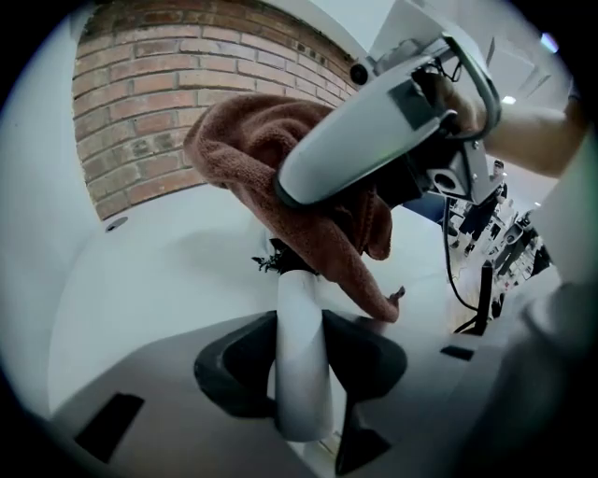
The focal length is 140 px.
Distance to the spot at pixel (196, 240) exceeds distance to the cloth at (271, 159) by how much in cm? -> 10.3
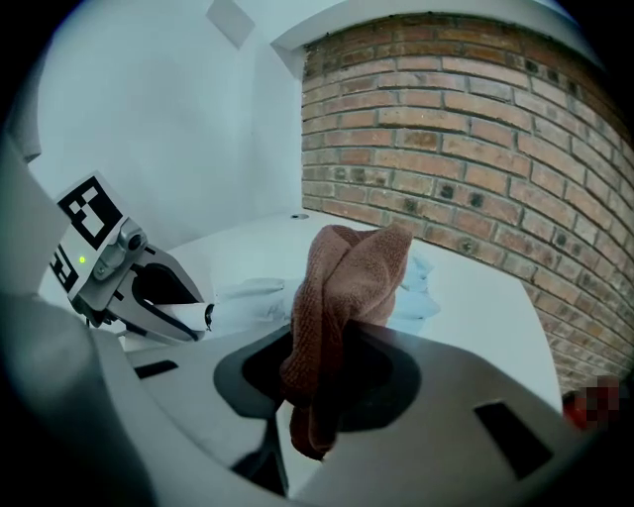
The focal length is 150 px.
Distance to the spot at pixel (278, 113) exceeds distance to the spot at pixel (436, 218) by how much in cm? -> 7.9
